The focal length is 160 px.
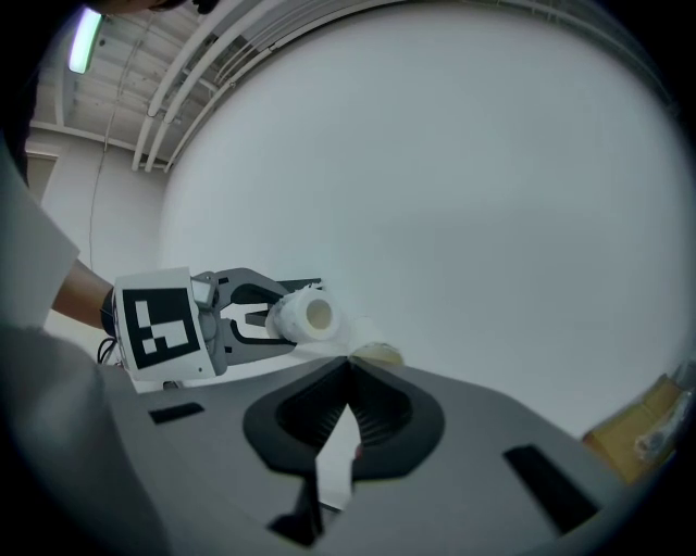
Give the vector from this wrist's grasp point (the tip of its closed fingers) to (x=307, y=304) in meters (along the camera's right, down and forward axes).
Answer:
(-0.043, -0.019, 0.082)

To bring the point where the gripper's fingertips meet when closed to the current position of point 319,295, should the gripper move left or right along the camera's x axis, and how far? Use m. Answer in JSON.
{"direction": "left", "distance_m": 0.030}

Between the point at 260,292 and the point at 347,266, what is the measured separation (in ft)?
0.53

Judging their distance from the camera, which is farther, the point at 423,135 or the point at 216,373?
the point at 423,135

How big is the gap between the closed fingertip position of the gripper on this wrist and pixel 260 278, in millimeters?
151

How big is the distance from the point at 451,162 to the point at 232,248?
60.8 centimetres

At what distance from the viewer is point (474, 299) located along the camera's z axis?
225 millimetres

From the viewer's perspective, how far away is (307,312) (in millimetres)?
187

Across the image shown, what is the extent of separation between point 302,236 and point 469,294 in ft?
1.10

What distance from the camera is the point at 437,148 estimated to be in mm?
236

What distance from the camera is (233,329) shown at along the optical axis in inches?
6.08

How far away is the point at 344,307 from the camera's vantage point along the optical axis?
1.024 ft

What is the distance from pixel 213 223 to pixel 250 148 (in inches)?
12.32

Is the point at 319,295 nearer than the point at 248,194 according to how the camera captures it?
Yes

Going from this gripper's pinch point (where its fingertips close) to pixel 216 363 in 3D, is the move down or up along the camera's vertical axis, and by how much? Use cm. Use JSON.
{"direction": "down", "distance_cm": 3.5}

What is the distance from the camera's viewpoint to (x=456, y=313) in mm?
237

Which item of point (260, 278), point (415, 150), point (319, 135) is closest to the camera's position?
point (260, 278)

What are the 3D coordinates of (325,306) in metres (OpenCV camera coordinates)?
(-0.030, 0.039, 0.203)

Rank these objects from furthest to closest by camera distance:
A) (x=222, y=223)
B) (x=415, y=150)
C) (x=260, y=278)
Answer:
1. (x=222, y=223)
2. (x=415, y=150)
3. (x=260, y=278)

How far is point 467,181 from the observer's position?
222mm

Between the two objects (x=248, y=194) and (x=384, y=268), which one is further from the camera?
(x=248, y=194)

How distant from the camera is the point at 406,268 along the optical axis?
267mm

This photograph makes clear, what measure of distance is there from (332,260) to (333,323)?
15.0cm

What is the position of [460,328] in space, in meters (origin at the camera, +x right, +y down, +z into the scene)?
(0.184, 0.088, 0.234)

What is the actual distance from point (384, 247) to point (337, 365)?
22.8 centimetres

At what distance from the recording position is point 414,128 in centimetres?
24.8

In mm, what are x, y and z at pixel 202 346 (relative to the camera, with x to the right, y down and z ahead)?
(-142, 70, 121)
